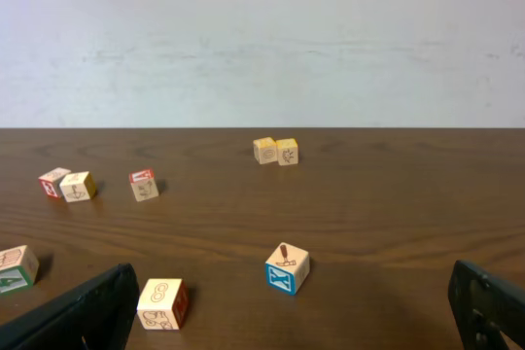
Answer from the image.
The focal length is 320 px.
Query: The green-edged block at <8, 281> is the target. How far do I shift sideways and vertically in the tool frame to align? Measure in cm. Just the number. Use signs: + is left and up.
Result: [26.1, -14.2]
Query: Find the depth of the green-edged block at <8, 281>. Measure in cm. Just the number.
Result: 29.2
